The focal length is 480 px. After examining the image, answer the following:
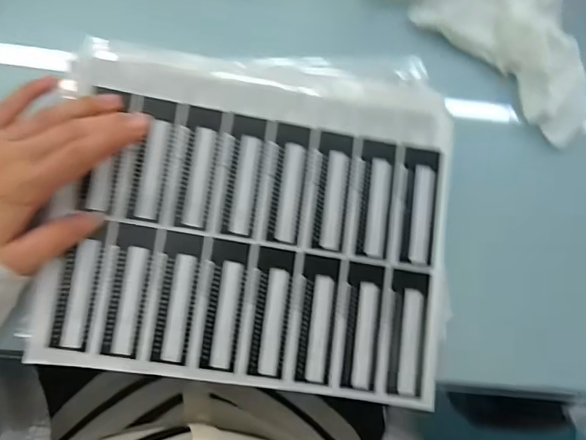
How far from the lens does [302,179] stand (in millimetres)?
345

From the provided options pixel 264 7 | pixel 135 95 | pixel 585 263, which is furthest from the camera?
pixel 264 7

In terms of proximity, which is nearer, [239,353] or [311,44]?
[239,353]

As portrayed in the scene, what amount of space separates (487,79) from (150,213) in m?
0.30

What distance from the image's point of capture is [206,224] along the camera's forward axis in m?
0.32

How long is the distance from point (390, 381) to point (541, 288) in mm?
209

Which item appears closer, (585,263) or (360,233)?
(360,233)

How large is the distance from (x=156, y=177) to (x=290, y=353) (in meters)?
0.15

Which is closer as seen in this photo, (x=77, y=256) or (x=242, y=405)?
(x=77, y=256)

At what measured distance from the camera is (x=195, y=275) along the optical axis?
1.040 ft

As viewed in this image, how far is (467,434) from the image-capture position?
0.71 m

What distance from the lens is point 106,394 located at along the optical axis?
1.318ft

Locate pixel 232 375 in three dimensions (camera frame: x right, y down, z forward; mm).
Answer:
(-41, 103, 313)

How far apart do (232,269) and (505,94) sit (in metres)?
0.27

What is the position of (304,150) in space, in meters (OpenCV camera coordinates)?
(0.006, -0.049, 0.349)

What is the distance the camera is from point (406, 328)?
347mm

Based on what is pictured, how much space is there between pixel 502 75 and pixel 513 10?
4.7 cm

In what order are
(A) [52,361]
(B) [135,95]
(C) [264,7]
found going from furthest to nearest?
1. (C) [264,7]
2. (B) [135,95]
3. (A) [52,361]

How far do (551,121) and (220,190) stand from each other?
0.26 m

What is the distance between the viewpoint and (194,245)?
1.049 feet

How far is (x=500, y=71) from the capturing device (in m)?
0.41

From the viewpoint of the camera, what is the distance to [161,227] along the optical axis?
0.32 meters

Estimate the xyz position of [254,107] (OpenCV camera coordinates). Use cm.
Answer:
(-2.9, -8.0, 34.4)
